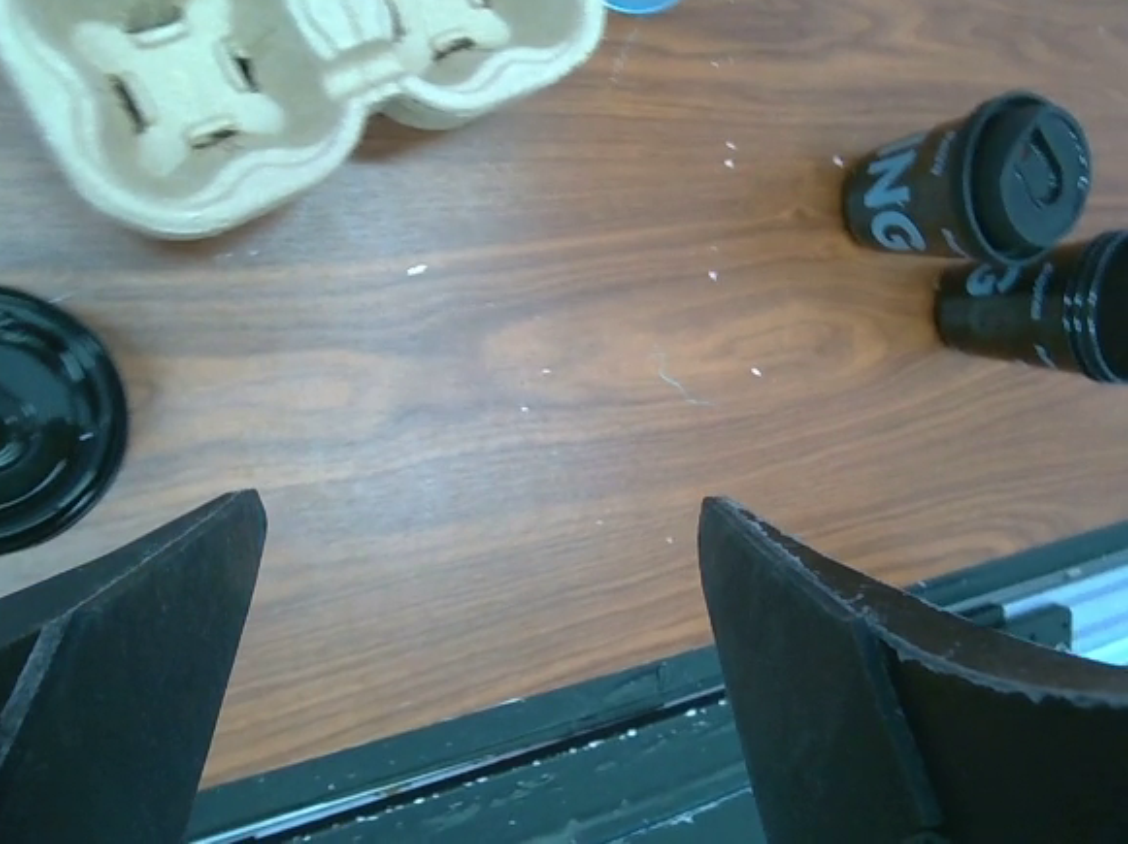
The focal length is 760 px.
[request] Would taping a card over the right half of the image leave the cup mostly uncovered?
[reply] No.
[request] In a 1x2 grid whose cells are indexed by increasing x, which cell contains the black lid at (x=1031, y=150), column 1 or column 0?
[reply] Column 1.
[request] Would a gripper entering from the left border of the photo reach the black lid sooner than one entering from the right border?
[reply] No.
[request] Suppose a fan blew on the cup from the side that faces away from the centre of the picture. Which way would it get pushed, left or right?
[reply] Left.
